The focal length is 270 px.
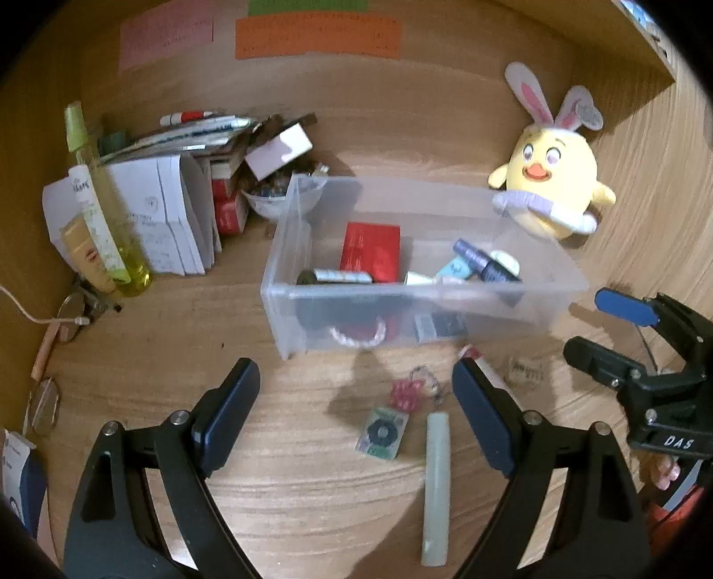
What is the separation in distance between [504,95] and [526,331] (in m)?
0.356

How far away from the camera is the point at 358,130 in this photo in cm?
33.1

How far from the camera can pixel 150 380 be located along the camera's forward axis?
171 mm

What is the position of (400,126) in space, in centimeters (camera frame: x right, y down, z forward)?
(6.2, -22.7, 33.4)

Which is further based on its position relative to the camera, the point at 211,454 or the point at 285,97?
the point at 285,97

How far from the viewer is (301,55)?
242mm

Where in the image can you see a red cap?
[465,352]

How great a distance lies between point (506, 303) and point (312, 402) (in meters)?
0.157

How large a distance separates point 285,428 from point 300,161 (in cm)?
30.4

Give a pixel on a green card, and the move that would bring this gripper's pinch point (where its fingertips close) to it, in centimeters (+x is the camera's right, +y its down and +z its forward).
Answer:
(382, 434), offset (1.7, 5.8, 2.4)

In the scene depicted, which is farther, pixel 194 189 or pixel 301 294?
pixel 194 189

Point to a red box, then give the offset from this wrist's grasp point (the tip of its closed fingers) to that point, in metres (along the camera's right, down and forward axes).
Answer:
(370,250), offset (0.014, -0.071, 0.129)

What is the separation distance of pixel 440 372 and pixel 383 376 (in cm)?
4.6

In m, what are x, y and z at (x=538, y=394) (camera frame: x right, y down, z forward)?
(0.156, 0.091, 0.183)

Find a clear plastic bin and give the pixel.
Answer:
(285, 250)

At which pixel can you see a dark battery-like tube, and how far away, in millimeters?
(332, 276), 185 millimeters

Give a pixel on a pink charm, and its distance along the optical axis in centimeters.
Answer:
[407,394], 18.5 centimeters

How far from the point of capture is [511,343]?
221 millimetres

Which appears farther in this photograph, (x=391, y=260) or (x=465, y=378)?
(x=391, y=260)

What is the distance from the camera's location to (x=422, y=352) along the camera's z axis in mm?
214

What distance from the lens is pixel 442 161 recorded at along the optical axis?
38.0 cm

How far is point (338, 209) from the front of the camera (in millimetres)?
286

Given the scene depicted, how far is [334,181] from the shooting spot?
261 mm
